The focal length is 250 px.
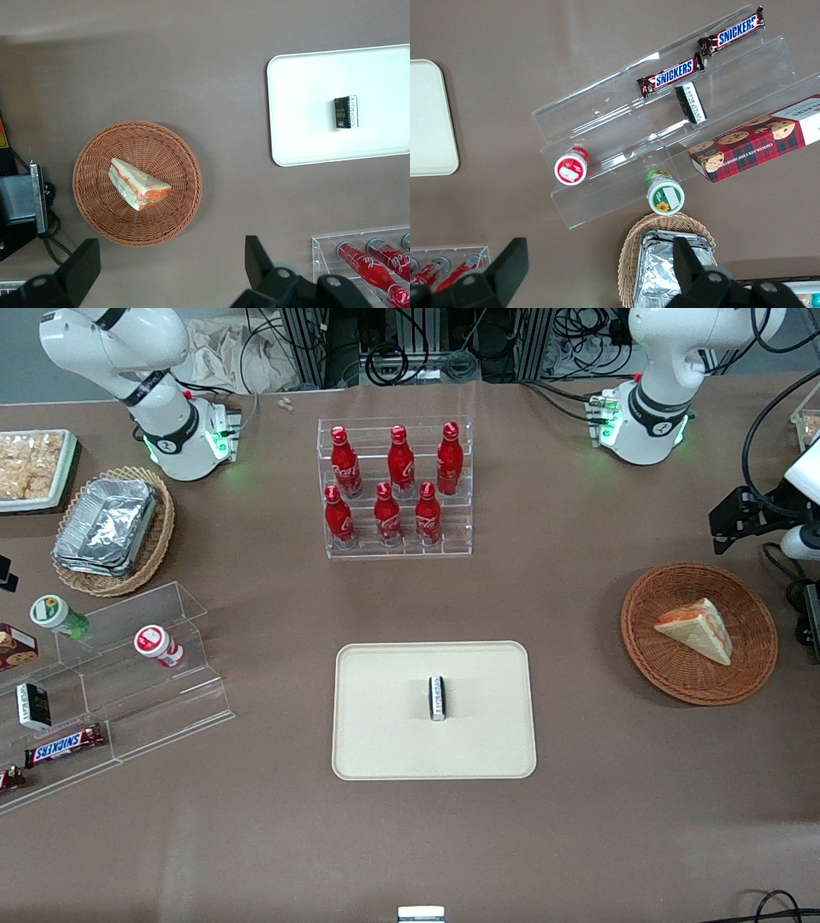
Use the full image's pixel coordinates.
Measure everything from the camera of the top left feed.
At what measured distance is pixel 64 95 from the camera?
58.2 centimetres

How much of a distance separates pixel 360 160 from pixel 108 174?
2.050 ft

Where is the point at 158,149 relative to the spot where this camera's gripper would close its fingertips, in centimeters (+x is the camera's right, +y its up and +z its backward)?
(-10.4, 7.2, -42.9)

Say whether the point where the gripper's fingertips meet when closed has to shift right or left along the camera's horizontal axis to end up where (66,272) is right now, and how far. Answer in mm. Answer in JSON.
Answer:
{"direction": "left", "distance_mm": 50}

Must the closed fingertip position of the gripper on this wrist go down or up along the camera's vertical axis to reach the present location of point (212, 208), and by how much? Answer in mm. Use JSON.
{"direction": "down", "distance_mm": 79}

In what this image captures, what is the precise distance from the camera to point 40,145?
23.48 inches

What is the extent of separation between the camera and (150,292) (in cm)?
66.3

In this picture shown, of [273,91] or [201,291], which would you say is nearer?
[273,91]

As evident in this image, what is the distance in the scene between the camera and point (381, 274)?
0.52 metres

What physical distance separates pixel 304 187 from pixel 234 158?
0.645ft

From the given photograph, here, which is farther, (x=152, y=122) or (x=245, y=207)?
(x=245, y=207)

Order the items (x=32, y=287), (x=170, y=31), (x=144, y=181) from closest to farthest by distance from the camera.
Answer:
1. (x=32, y=287)
2. (x=144, y=181)
3. (x=170, y=31)

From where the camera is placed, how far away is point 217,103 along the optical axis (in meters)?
0.60

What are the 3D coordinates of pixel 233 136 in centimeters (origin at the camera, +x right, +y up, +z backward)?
(6.6, 5.1, -61.1)

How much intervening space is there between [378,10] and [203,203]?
618 millimetres

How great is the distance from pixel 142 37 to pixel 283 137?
1.349 feet

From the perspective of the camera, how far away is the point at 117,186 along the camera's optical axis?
0.54 m

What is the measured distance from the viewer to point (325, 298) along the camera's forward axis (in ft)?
0.31

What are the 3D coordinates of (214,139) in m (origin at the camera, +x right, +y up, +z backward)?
(0.018, 0.043, -0.610)

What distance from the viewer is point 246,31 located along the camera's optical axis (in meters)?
0.58

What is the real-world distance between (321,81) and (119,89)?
48.4cm

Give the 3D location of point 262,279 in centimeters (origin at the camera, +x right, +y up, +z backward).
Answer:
(2.4, -5.2, -10.6)

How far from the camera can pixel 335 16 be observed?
579mm

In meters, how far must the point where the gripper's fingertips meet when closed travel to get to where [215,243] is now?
0.52

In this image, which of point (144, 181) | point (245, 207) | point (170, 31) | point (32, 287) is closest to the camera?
point (32, 287)

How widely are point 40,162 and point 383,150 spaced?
0.86 metres

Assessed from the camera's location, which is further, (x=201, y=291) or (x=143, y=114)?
(x=201, y=291)
